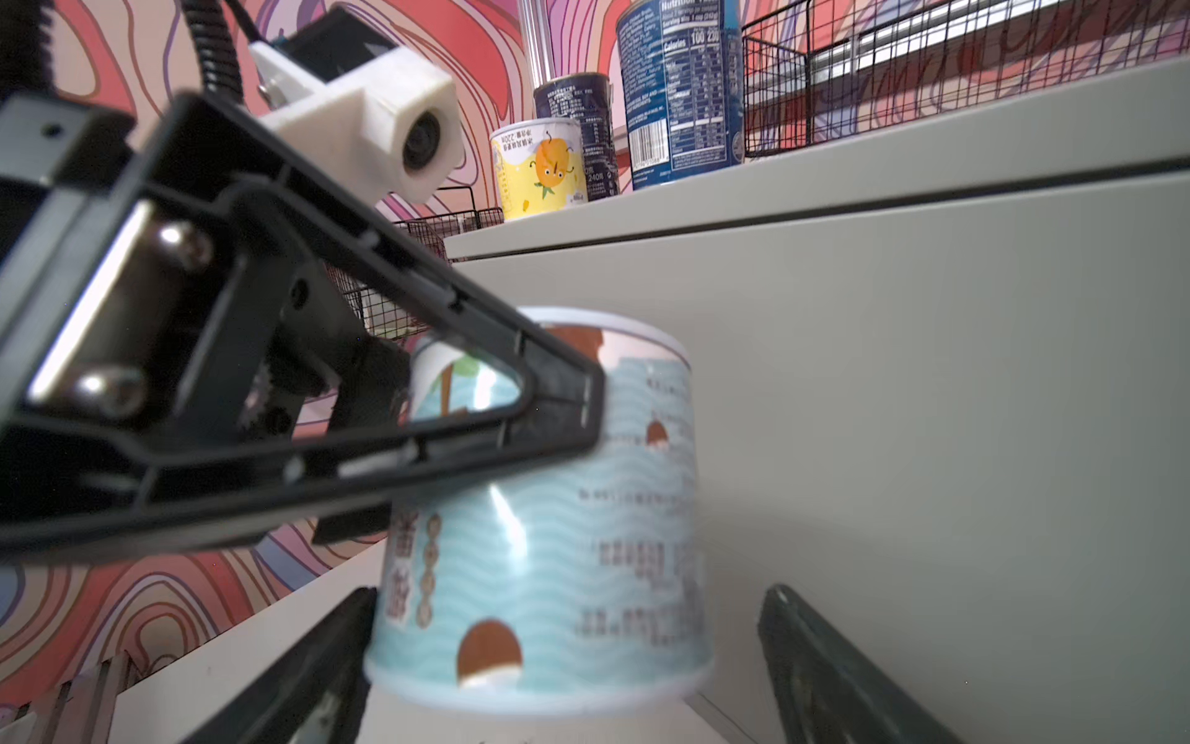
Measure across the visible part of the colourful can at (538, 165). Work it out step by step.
Actual size ≈ 7.1 cm
Edge pixels: (495, 175), (582, 157)
Apparent size = √((582 - 495)² + (175 - 157)²) = 89 px
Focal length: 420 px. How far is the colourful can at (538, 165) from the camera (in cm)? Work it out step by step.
Depth = focal length × actual size / apparent size = 420 × 7.1 / 89 = 33.5 cm
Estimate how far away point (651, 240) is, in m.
0.22
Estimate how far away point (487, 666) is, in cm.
6.5
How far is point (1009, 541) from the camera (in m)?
0.14
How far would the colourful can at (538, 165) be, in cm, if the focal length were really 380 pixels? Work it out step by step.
Depth = focal length × actual size / apparent size = 380 × 7.1 / 89 = 30.3 cm
